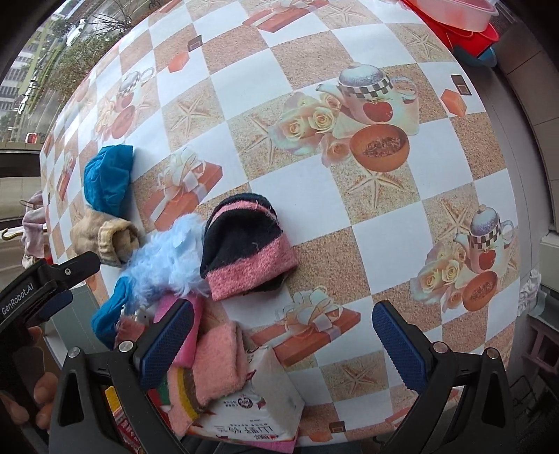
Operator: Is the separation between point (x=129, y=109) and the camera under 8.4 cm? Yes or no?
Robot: No.
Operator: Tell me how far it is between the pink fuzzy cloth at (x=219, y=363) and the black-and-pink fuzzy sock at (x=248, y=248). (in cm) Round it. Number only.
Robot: 9
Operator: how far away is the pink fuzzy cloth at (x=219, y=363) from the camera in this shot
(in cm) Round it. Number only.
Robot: 14
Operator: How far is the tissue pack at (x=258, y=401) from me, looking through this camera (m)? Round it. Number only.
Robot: 0.13
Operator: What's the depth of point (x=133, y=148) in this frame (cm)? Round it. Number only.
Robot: 19
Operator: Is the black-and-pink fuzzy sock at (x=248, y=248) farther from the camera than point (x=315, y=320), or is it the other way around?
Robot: point (x=315, y=320)
